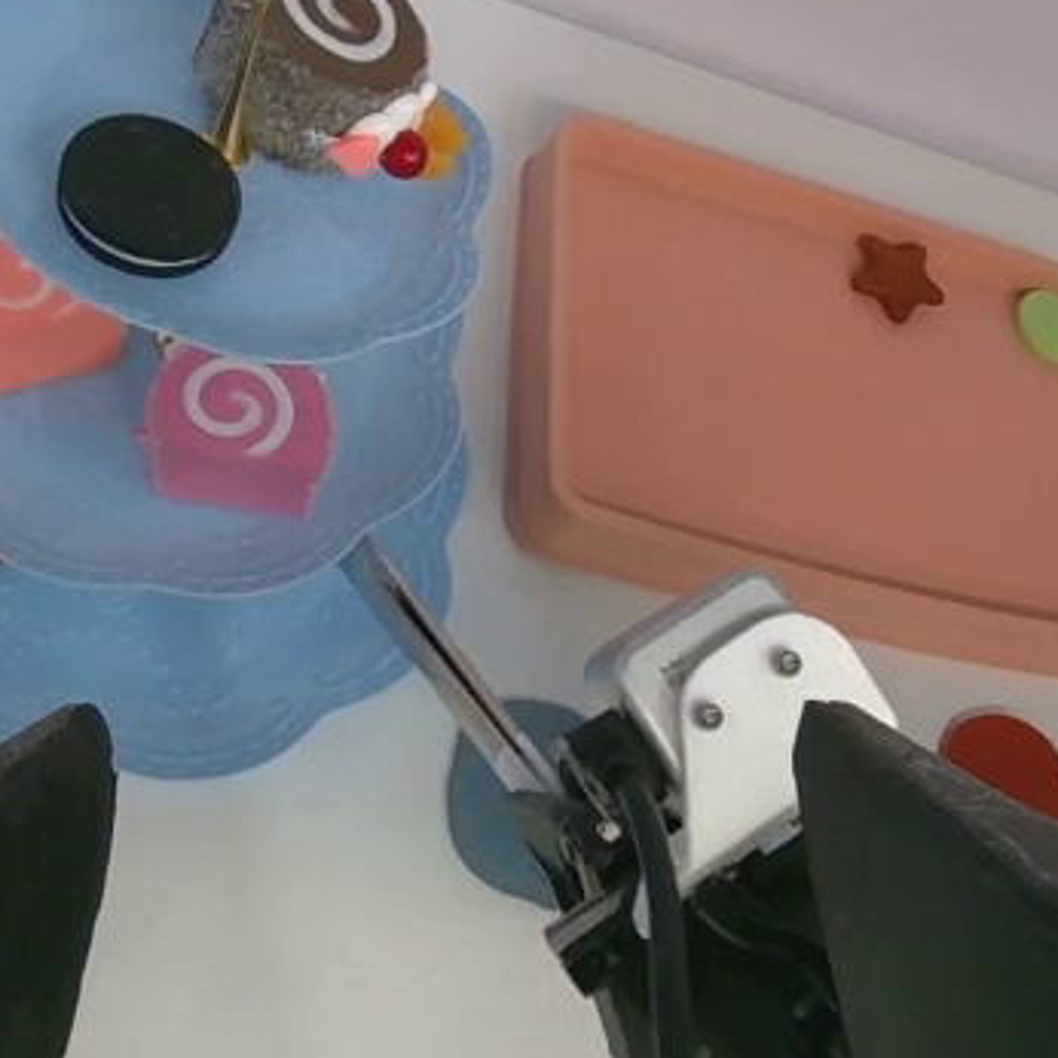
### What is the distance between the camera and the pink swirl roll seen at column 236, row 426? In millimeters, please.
Approximately 407 mm.

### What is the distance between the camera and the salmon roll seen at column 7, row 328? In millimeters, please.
Approximately 398 mm.

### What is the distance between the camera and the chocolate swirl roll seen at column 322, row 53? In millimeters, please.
Approximately 345 mm.

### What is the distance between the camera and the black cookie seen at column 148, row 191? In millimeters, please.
Approximately 334 mm.

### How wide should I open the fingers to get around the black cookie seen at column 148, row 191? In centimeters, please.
Close to 4.6 cm.

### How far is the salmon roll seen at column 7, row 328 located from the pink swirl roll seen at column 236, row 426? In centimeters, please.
About 7.5 cm, straight-line.

